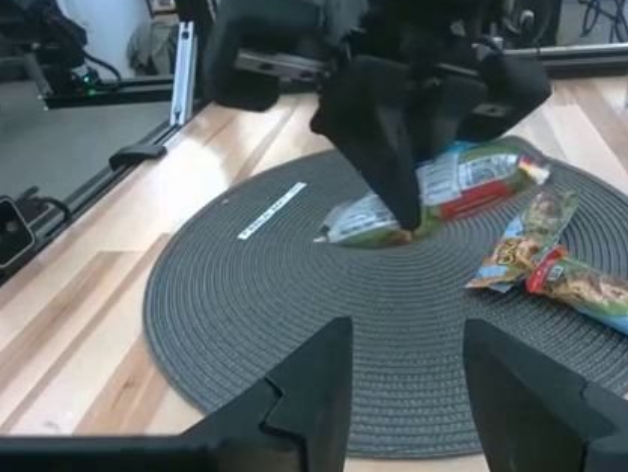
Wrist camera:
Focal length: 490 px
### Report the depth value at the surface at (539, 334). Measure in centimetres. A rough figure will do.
26

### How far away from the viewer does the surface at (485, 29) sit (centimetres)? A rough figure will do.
25

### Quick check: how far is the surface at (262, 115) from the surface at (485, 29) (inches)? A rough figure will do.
18

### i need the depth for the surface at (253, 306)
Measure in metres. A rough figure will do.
0.33

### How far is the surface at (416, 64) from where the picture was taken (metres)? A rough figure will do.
0.24

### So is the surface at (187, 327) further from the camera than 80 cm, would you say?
nope

